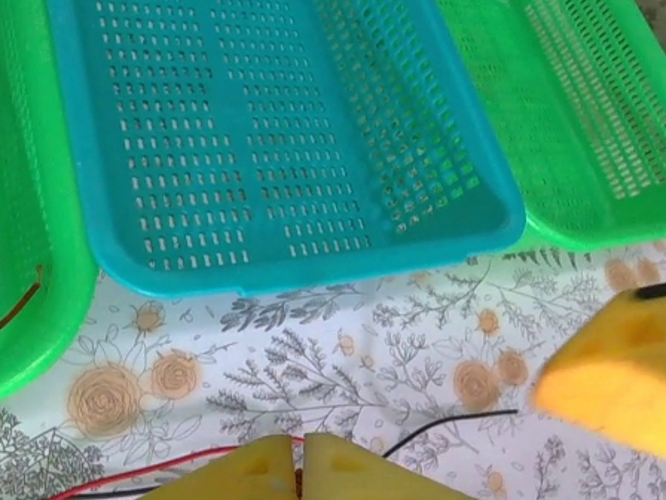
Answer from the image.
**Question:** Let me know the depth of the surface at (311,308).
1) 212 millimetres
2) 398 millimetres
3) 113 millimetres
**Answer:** 2

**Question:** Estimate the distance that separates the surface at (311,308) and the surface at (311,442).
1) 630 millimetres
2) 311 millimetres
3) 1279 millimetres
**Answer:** 2

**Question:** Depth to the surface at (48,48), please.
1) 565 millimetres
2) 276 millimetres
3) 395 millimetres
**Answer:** 2

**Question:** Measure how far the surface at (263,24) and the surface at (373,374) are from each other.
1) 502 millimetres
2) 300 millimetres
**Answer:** 2

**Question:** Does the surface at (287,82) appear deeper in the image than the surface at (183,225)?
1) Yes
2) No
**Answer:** 1

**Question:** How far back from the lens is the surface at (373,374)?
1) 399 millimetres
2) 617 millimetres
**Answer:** 1

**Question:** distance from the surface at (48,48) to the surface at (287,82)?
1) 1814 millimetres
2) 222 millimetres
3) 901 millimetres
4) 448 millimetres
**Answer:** 2

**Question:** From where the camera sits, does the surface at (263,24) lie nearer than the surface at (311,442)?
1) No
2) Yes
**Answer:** 1

